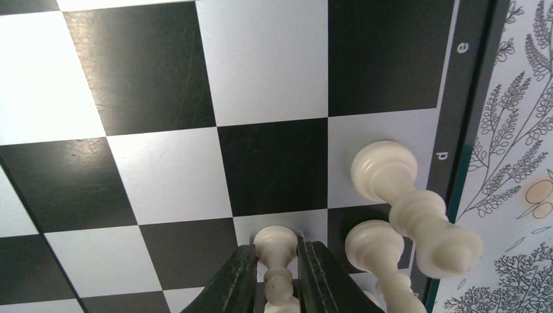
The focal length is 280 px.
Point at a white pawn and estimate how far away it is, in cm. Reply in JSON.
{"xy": [450, 246], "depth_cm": 5.2}
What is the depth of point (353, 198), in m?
0.092
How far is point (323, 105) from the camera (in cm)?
7.8
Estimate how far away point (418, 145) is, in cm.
8.5
